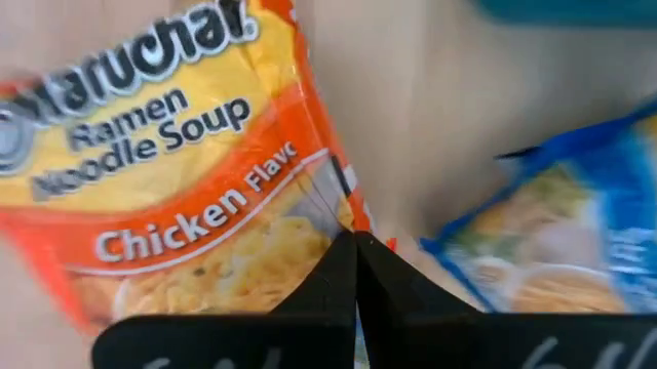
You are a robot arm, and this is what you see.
**Question:** What's the range from the camera to the spot at x=109, y=66? Answer in a sentence.
**Answer:** In camera coordinates, the spot at x=109, y=66 has a depth of 10.7 cm.

**Question:** Report the point-to-point distance between the spot at x=551, y=213 and the spot at x=172, y=208. Answer in a sentence.
**Answer:** distance from the spot at x=551, y=213 to the spot at x=172, y=208 is roughly 13.5 cm

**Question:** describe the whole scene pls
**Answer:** Two food packets lie on a pale, light-coloured surface: an orange and yellow Maruchan ramen packet on the left and a blurry blue one with food pictured on it on the right. Part of a teal object shows at the top right corner. Black gripper parts cover the bottom edge of the view.

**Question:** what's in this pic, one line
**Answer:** A close, partly blurry wrist-cam view of an instant ramen packet and a blue food packet on a pale surface, with a black gripper in front.

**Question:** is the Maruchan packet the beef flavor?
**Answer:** No, it says chicken.

